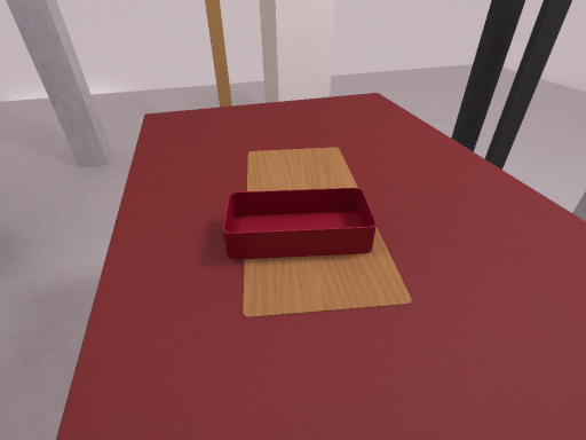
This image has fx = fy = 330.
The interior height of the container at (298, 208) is 1.9in.
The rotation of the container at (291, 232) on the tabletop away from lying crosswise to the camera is 3°.
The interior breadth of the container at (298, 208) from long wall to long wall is 4.1in.
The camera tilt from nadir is 53°.
